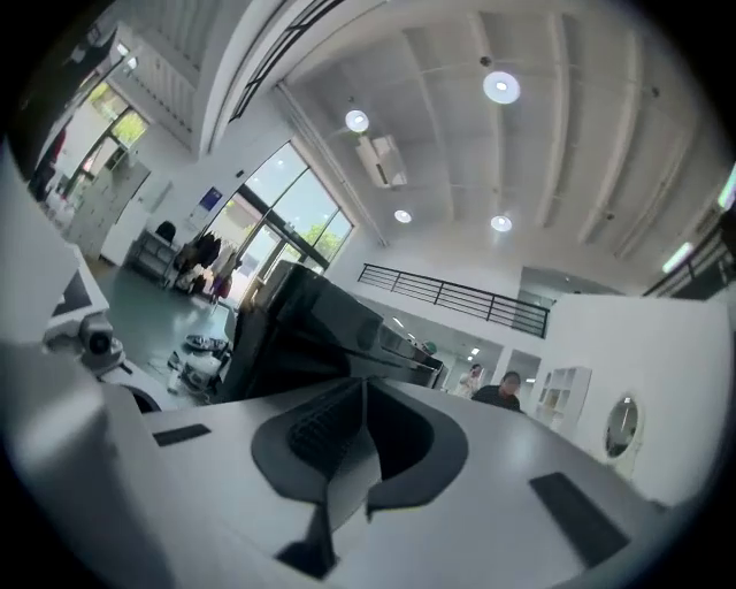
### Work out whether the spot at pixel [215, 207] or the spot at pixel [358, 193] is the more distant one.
The spot at pixel [358, 193] is farther.

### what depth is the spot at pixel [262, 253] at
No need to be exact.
Estimated at 13 feet.

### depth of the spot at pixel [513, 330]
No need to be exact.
I'd say 11 feet.

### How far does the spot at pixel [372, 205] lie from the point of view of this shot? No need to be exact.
Approximately 18 feet.

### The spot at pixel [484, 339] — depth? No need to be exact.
Around 12 feet.

